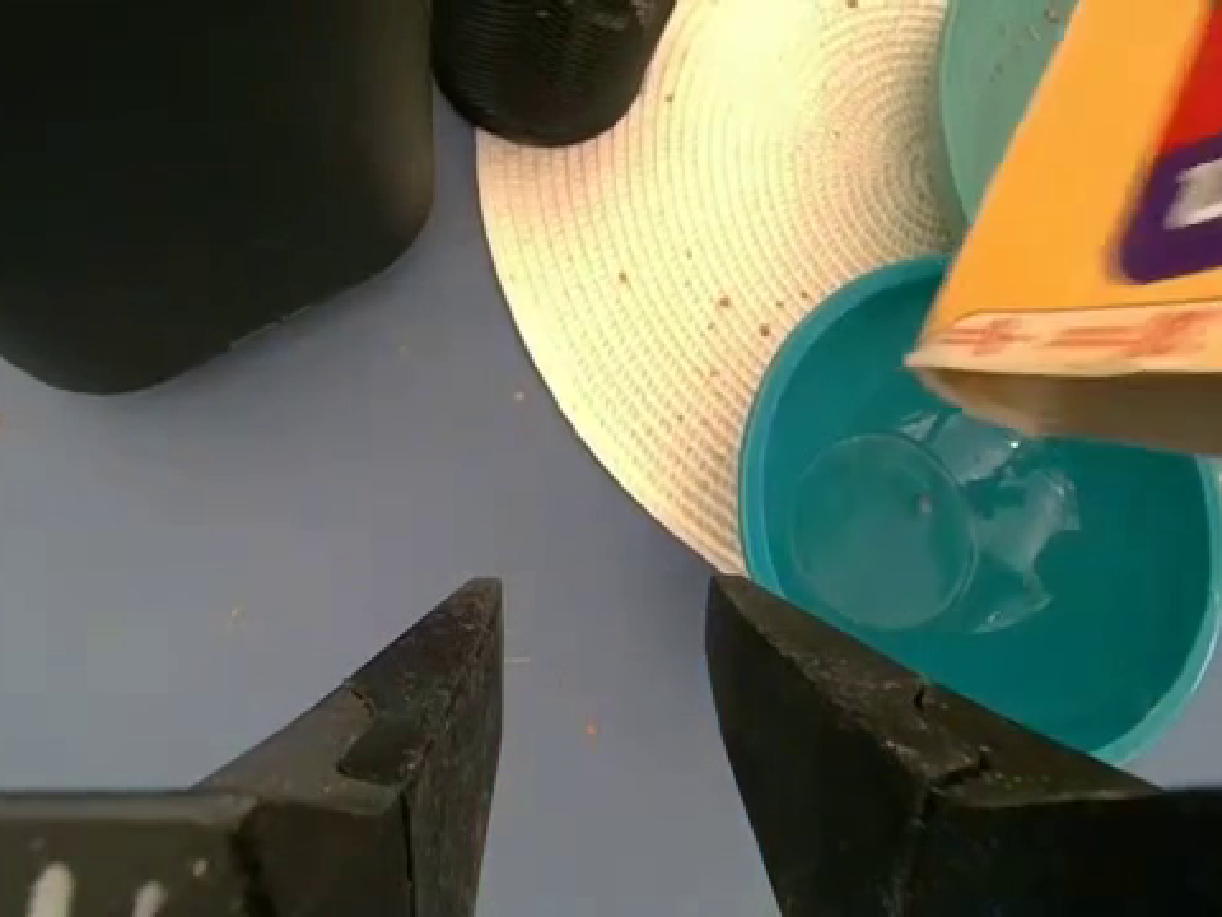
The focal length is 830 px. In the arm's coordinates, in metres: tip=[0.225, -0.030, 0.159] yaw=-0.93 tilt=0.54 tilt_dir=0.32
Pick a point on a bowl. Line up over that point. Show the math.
Bowl: pixel (1070, 612)
Going straight down, the gripper lands at: (477, 607)
Gap right in the picture ≈ 0.188 m
Gap up in the picture ≈ -0.003 m
Picture right, in the arm's axes = (cos(yaw), sin(yaw)) = (cos(-0.93), sin(-0.93)) = (0.598, -0.802)
Picture up, in the arm's axes = (-sin(yaw), cos(yaw)) = (0.802, 0.598)
Move = gap right × picture right + gap up × picture up = 0.188 × (0.598, -0.802) + (-0.003) × (0.802, 0.598) = (0.110, -0.153) m
New position = tip + move = (0.225, -0.030) + (0.110, -0.153) = (0.335, -0.183) m
Length of the move = √(0.110² + (-0.153)²) = 0.188 m
Lined up already (within 0.02 m)? 0.188 ≥ 0.02, so no
